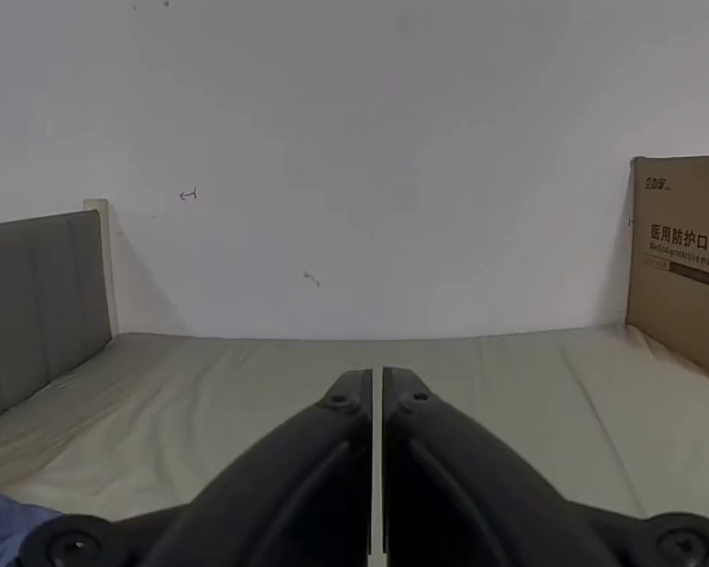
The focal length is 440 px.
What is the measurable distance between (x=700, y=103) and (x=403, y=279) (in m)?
1.101

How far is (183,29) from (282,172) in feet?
1.621

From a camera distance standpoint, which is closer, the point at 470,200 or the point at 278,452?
the point at 278,452

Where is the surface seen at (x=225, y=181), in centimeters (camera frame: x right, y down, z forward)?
(-33.9, -25.8, 108.7)

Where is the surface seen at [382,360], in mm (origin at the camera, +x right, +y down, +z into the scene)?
(65, 187, 1039)

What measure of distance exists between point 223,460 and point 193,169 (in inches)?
29.75

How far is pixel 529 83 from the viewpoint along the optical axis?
3.341 ft

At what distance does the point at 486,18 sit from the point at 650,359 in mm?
980

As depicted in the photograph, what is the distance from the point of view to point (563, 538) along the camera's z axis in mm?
53

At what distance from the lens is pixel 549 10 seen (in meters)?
0.962

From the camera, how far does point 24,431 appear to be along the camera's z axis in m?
0.624

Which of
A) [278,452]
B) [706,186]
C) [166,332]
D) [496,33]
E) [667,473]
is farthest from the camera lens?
[166,332]

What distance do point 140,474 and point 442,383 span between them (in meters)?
0.605

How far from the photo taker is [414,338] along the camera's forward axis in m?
1.178

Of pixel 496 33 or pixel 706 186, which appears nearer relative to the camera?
pixel 706 186

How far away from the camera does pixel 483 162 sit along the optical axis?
42.21 inches

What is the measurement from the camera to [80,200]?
1.101m

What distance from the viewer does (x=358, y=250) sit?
1127 mm

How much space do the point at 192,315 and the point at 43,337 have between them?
43.4 centimetres

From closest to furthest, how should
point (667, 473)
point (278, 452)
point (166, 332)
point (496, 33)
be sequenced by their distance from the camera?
point (278, 452) < point (667, 473) < point (496, 33) < point (166, 332)

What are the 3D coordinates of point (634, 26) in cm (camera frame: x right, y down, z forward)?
(84.5, -72.9, 95.9)

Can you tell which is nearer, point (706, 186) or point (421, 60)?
point (706, 186)

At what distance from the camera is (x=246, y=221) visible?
3.645ft
